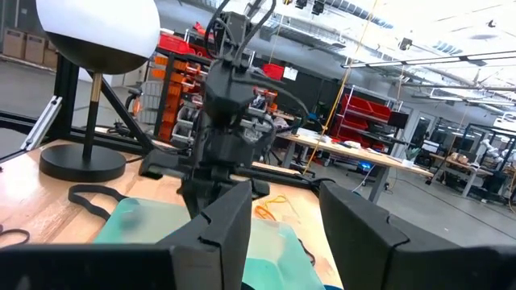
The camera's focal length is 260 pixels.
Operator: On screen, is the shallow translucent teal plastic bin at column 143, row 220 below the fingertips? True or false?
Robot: true
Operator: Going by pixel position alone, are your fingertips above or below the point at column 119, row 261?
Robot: above
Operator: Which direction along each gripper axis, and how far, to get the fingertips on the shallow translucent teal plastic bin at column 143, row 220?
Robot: left 6.9in, then down 6.8in, then forward 8.5in
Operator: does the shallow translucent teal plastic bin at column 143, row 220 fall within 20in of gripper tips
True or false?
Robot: true
